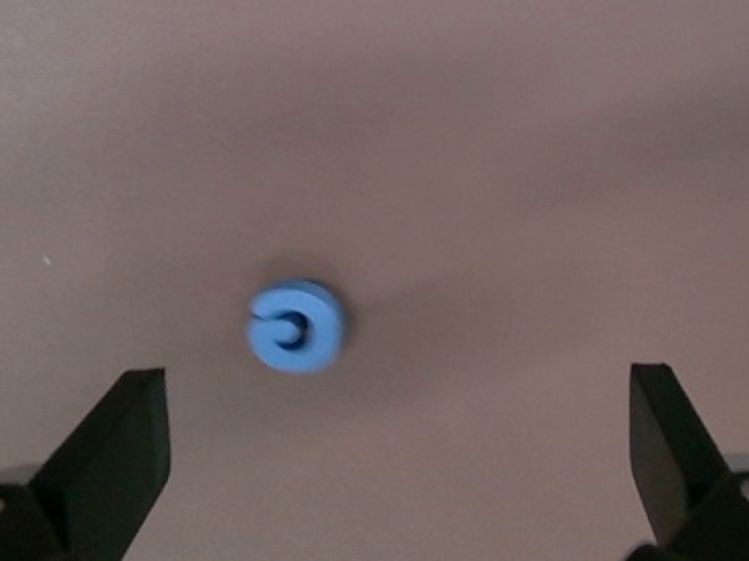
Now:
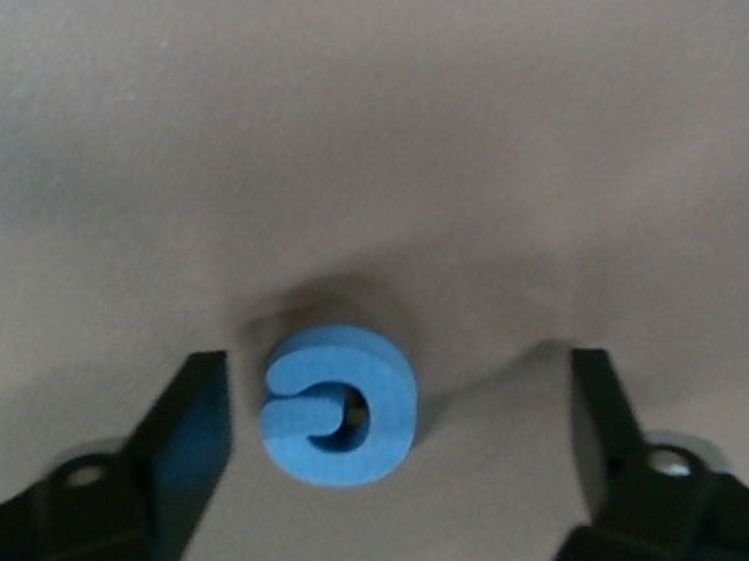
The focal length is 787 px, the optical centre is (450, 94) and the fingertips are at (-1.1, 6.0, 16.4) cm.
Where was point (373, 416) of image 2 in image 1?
[317, 332]
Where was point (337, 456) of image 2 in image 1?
[295, 354]
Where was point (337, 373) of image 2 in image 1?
[297, 307]
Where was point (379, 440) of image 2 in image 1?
[320, 346]
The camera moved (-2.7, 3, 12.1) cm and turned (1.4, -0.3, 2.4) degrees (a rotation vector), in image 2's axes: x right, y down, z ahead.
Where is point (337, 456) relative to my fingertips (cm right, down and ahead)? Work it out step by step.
Match in image 1: (295, 354)
Lens distortion: small
Corrected for the turn = (295, 354) rotated by (-1.4, 0.3, -2.4) degrees = (309, 381)
Disparity in y = 381 − 456 = -75 px
Pixels from centre = 381 − 94 = 287 px
Depth = (focal length × move down − pixels from centre × move ahead) / disparity = (787 × 3 − 287 × 12.1) / (-75) = (2361 − 3472.7) / (-75) = -1111.7 / (-75) = 14.8 cm
Right of the camera = (x − centre x) × depth / focal length = (337 − 450) × 14.8 / 787 = -2.1 cm
Down from the camera = (y − centre y) × depth / focal length = (456 − 94) × 14.8 / 787 = 6.8 cm
From the fingertips = (right, down, depth) − fingertips = (-2.1, 6.8, 14.8) − (-1.1, 6.0, 16.4) = (-1.0, 0.8, -1.6) cm
Is that point where the fingertips would close? yes
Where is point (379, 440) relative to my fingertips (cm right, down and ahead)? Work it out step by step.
Match in image 1: (320, 346)
Lens distortion: small
Corrected for the turn = (320, 346) rotated by (-1.4, 0.3, -2.4) degrees = (334, 372)
Disparity in y = 372 − 440 = -68 px
Pixels from centre = 372 − 94 = 278 px
Depth = (focal length × move down − pixels from centre × move ahead) / disparity = (787 × 3 − 278 × 12.1) / (-68) = (2361 − 3363.8) / (-68) = -1002.8 / (-68) = 14.7 cm
Right of the camera = (x − centre x) × depth / focal length = (379 − 450) × 14.7 / 787 = -1.3 cm
Down from the camera = (y − centre y) × depth / focal length = (440 − 94) × 14.7 / 787 = 6.5 cm
From the fingertips = (right, down, depth) − fingertips = (-1.3, 6.5, 14.7) − (-1.1, 6.0, 16.4) = (-0.2, 0.5, -1.7) cm
Is that point where the fingertips would close? yes
